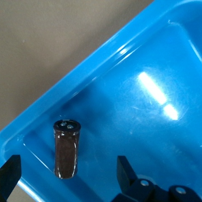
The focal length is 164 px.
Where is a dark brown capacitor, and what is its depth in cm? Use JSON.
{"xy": [66, 149], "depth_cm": 16.9}
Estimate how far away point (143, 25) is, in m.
0.125
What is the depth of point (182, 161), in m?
0.197
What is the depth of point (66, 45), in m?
0.165
